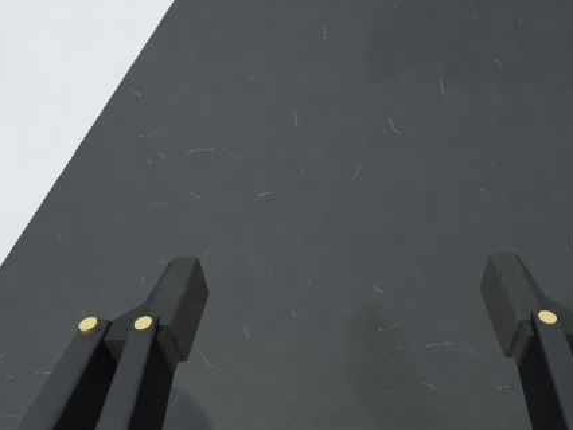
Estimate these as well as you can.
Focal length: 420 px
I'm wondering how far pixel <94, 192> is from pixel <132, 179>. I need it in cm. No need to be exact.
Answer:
It's about 3 cm.
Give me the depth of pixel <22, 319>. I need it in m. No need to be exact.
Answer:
I'd say 0.30 m.
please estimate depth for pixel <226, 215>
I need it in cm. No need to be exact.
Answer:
26 cm.
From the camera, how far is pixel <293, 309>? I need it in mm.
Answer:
257 mm, roughly.
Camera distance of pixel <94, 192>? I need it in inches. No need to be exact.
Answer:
The camera is 11 in from pixel <94, 192>.
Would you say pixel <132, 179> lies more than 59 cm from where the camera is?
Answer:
No
